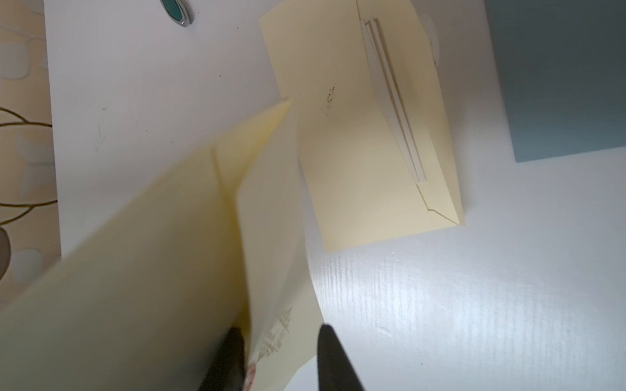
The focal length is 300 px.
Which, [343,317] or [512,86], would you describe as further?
[343,317]

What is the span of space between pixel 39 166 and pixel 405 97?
653mm

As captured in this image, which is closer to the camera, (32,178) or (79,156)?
(79,156)

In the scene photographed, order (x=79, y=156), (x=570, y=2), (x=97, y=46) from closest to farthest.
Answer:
1. (x=570, y=2)
2. (x=97, y=46)
3. (x=79, y=156)

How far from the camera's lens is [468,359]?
0.802 feet

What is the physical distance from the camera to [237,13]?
293 mm

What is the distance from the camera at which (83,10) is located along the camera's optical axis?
0.409 meters

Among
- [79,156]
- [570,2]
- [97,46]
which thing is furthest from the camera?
[79,156]

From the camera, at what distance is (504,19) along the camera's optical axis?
21.0 centimetres

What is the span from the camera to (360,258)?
269mm

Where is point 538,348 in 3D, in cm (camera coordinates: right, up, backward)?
(14.7, -9.4, -22.7)

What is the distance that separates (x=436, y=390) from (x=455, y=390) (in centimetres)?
1.3

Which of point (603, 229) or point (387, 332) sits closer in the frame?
point (603, 229)

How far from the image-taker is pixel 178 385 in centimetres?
9.0

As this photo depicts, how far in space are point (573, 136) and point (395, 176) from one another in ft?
0.351

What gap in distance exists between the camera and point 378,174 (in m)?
0.255

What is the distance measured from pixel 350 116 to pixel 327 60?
51 mm

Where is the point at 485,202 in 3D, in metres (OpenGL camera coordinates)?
(0.119, -0.004, -0.228)

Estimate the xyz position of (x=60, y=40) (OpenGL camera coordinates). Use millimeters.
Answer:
(-431, 246, -449)

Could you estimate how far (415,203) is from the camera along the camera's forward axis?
246mm

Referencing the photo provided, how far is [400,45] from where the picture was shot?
0.779 feet

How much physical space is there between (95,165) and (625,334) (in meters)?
0.583

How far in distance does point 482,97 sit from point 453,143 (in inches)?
1.33
